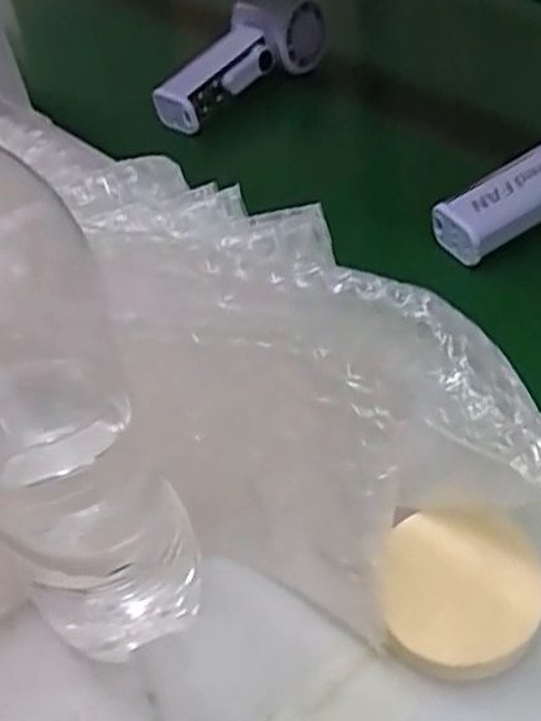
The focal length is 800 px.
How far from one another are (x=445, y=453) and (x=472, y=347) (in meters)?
0.038

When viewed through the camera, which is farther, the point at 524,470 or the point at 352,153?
the point at 352,153

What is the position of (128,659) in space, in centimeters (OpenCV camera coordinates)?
(-5.5, 11.6, 30.7)

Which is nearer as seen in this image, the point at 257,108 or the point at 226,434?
the point at 226,434

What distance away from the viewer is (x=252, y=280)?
10.93 inches

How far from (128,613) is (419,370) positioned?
0.148 metres

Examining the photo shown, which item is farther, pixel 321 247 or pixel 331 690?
pixel 321 247

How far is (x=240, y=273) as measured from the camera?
0.275m

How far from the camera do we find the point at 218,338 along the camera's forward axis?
260 mm

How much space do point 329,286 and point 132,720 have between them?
0.579 ft

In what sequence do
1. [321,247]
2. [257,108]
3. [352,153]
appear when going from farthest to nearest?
[352,153] > [257,108] > [321,247]

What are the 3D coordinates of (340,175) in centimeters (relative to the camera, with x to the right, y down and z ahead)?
(7.1, -18.5, 80.7)

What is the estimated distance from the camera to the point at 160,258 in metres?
0.275

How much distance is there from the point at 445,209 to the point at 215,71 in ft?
0.859

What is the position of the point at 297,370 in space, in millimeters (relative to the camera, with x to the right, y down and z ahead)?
(9, 3, 253)

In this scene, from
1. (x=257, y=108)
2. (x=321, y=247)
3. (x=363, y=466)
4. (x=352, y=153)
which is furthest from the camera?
(x=352, y=153)

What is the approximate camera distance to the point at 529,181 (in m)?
0.465

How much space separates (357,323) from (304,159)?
0.482 meters

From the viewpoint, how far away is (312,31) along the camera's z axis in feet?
2.119

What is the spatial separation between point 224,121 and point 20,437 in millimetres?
410

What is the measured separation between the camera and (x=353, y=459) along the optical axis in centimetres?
24.6

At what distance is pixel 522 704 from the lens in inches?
10.92

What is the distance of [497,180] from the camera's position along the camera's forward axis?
46.5cm
